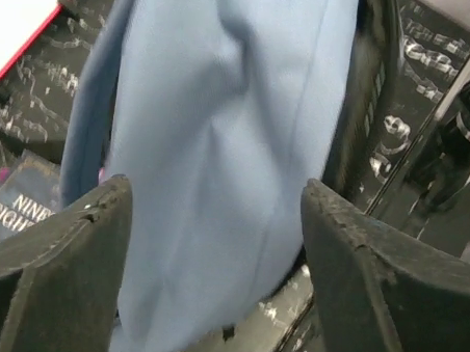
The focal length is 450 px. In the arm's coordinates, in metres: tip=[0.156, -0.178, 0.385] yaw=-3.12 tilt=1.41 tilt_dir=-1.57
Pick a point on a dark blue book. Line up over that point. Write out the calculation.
Dark blue book: pixel (23, 204)
Spot straight below the gripper: (160, 326)
Error right in the image ~ -0.151 m
Error up in the image ~ 0.109 m
Image right, in the arm's axes = (cos(yaw), sin(yaw)) = (cos(-3.12), sin(-3.12)) = (-1.000, -0.022)
Image up, in the arm's axes = (-sin(yaw), cos(yaw)) = (0.022, -1.000)
Move = error right * image right + error up * image up = -0.151 * (-1.000, -0.022) + 0.109 * (0.022, -1.000) = (0.153, -0.106) m
New position = tip + move = (0.156, -0.178) + (0.153, -0.106) = (0.309, -0.284) m
Length of the move = sqrt(0.153**2 + (-0.106)**2) = 0.186 m
Already lined up (within 0.02 m)? 0.186 >= 0.02, so no
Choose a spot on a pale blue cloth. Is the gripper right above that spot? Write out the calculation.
Pale blue cloth: pixel (231, 27)
Spot straight below the gripper: (160, 326)
Error right in the image ~ 0.007 m
Error up in the image ~ 0.071 m
Image right, in the arm's axes = (cos(yaw), sin(yaw)) = (cos(-3.12), sin(-3.12)) = (-1.000, -0.022)
Image up, in the arm's axes = (-sin(yaw), cos(yaw)) = (0.022, -1.000)
Move = error right * image right + error up * image up = 0.007 * (-1.000, -0.022) + 0.071 * (0.022, -1.000) = (-0.005, -0.071) m
New position = tip + move = (0.156, -0.178) + (-0.005, -0.071) = (0.151, -0.249) m
Length of the move = sqrt((-0.005)**2 + (-0.071)**2) = 0.071 m
Lined up (within 0.02 m)? 0.071 >= 0.02, so no
